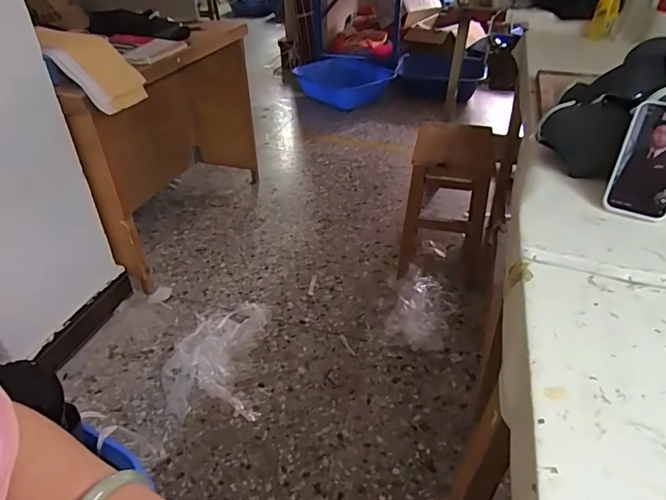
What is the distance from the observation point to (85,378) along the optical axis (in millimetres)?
1305

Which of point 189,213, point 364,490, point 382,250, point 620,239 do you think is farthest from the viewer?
point 189,213

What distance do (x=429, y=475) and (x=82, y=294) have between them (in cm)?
108.4

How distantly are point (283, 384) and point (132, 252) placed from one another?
65.6 centimetres

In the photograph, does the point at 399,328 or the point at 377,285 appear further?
the point at 377,285

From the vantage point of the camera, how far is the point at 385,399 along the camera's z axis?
4.103 feet

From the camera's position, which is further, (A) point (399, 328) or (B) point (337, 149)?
(B) point (337, 149)

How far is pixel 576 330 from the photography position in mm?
484

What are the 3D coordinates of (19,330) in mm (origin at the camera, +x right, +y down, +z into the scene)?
(-807, 206, 1191)

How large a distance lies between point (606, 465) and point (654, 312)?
215mm

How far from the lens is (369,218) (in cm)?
200.5

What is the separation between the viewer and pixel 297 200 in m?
2.139

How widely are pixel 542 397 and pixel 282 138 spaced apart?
2.480 meters

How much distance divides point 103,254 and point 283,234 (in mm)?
695

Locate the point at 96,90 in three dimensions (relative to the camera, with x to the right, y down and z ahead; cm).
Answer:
(-58.2, -39.3, 114.1)

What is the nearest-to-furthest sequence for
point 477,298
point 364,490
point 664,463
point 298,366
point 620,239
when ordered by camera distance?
point 664,463
point 620,239
point 364,490
point 298,366
point 477,298

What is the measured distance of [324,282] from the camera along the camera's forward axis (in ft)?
5.404

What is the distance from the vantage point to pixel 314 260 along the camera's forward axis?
69.30 inches

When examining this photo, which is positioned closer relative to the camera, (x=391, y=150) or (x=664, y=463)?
(x=664, y=463)

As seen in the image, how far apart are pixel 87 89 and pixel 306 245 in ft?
3.107

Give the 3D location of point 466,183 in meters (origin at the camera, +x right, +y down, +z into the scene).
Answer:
(0.481, -0.239, 1.676)

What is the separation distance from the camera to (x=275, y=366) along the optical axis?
4.410 feet

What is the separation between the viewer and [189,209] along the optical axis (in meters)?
2.044
